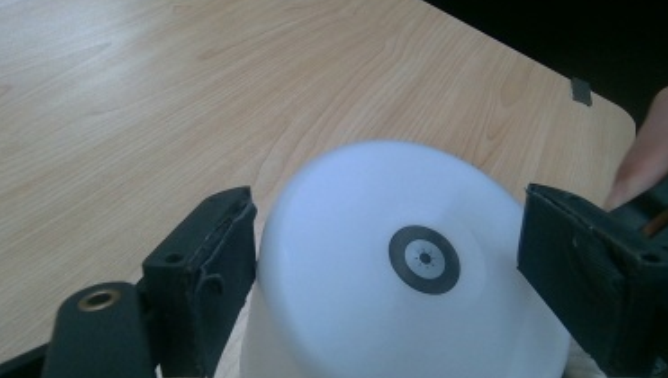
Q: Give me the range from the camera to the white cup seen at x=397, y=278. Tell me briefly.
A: Estimated at 3.7 inches.
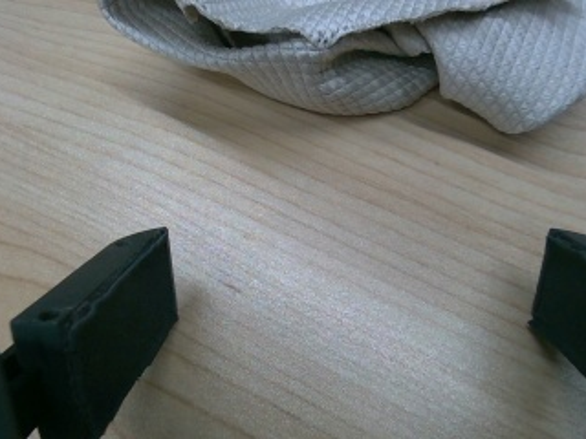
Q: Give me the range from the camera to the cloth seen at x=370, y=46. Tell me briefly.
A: Estimated at 4.2 inches.
